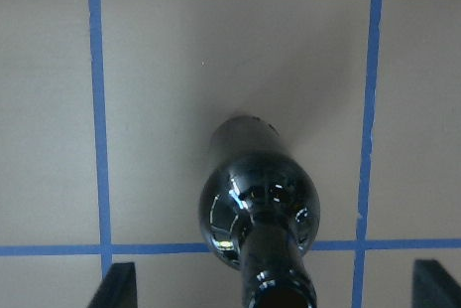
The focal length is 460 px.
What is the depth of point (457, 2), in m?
0.40
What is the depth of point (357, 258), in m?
0.44
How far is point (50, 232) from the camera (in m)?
0.43
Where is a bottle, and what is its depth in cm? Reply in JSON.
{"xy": [258, 200], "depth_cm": 25.2}
